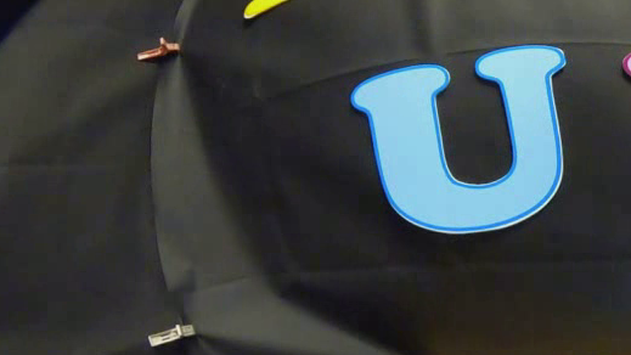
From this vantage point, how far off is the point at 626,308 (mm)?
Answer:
About 424 millimeters
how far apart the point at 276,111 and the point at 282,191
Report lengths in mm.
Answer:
About 173 millimeters
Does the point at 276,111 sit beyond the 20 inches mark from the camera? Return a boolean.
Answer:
True
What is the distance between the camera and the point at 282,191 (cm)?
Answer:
About 74 centimeters
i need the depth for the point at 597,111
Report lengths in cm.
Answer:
About 45 centimeters
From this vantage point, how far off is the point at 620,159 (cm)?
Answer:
About 43 centimeters
